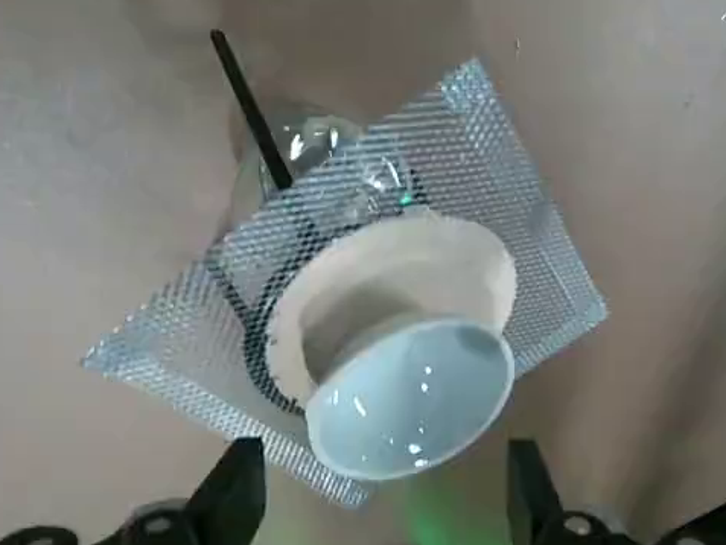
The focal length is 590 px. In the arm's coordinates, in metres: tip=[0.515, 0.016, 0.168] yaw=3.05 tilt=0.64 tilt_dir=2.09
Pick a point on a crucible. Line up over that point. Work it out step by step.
Crucible: pixel (405, 390)
Spot straight below the gripper: (364, 405)
Error right in the picture ≈ 0.013 m
Error up in the picture ≈ 0.001 m
Picture right, in the arm's axes = (cos(yaw), sin(yaw)) = (cos(3.05), sin(3.05)) = (-0.996, 0.091)
Picture up, in the arm's axes = (-sin(yaw), cos(yaw)) = (-0.091, -0.996)
Move = error right × picture right + error up × picture up = 0.013 × (-0.996, 0.091) + 0.001 × (-0.091, -0.996) = (-0.013, 0.000) m
Goal = tip + move = (0.515, 0.016) + (-0.013, 0.000) = (0.502, 0.016) m
Distance to move = √((-0.013)² + 0.000²) = 0.013 m
Lined up before moving (within 0.02 m)? 0.013 < 0.02, so yes
